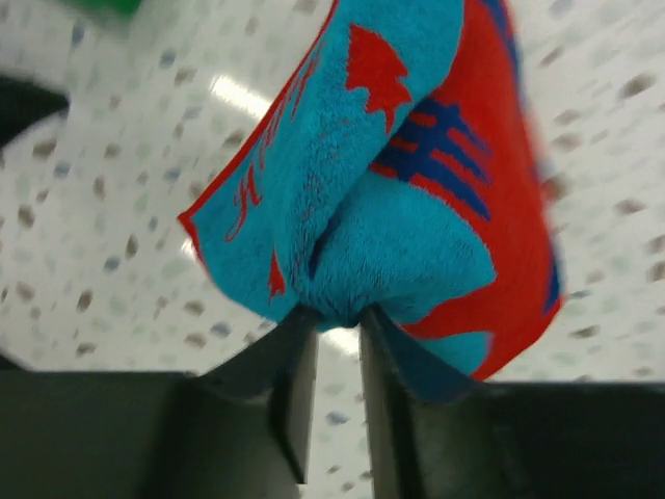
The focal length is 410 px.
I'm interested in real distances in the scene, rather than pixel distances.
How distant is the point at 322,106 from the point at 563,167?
0.950 ft

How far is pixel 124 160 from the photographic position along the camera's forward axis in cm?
37.5

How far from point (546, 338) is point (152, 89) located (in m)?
0.42

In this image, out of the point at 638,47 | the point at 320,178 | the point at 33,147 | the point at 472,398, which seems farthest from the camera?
the point at 33,147

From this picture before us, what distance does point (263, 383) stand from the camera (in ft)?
0.25

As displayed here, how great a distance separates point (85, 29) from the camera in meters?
0.37

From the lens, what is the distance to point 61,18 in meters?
0.37

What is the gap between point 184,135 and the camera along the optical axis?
369mm

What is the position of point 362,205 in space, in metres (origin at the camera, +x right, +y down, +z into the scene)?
(0.007, -0.017, 0.141)

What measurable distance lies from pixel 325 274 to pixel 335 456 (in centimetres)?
30.6

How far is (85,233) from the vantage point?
38.3 centimetres

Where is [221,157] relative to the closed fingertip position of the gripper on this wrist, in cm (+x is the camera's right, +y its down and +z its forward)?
(-10.6, -10.6, 21.8)

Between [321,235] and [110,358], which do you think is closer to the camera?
[321,235]

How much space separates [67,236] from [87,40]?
18.2 centimetres

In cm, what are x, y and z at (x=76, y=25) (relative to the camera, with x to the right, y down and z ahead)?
(-24.2, -21.1, 36.9)

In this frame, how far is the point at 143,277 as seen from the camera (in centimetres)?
38.1

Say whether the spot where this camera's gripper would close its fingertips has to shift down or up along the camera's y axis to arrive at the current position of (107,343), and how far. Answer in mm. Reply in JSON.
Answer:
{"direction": "down", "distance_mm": 66}

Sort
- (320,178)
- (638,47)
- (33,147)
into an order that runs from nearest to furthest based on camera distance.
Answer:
(320,178), (638,47), (33,147)

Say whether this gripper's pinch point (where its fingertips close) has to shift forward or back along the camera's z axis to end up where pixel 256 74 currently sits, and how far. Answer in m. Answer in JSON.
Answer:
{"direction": "forward", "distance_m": 0.211}

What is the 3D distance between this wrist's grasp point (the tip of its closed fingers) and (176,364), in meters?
0.29

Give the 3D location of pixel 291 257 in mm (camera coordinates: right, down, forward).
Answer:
(-16, 0, 132)

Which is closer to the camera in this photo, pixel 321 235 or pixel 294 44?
pixel 321 235

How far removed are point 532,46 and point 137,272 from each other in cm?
40.3

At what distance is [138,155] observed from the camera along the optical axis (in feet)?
1.23

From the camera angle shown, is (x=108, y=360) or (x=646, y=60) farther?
(x=108, y=360)

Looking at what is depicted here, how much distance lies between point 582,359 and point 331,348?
0.725 ft

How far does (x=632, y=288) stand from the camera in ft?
1.14
